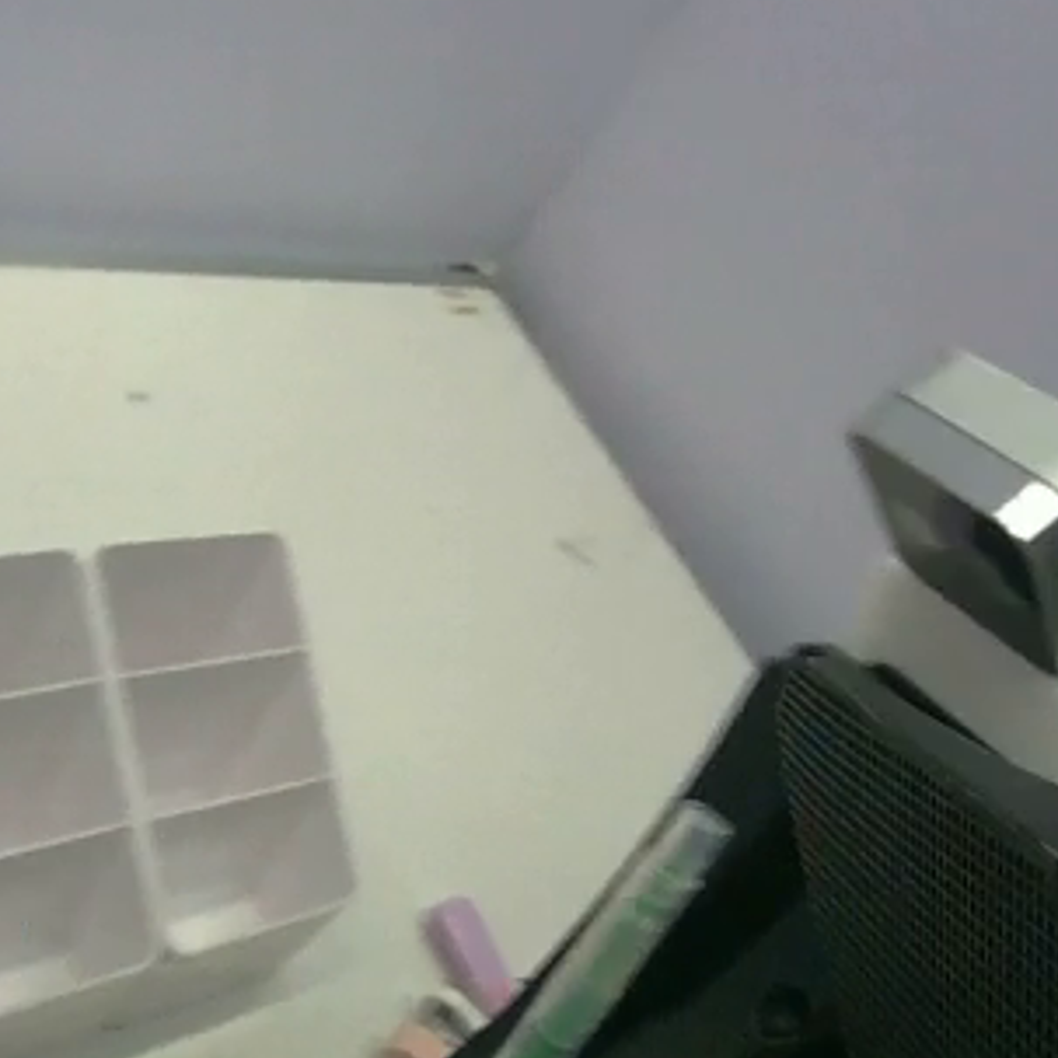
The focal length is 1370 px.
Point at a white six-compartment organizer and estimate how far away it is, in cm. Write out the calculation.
Pixel: (151, 846)
Edges: (35, 555), (134, 1016)
Size in the image = sqrt((134 - 35)**2 + (1016 - 555)**2) = 472 px
True size ~ 18.0 cm
Depth = focal length * true size / size in the image = 1370 * 18.0 / 472 = 52.2 cm
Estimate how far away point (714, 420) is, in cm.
99.0
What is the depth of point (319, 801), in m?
0.568
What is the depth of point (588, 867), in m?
0.733
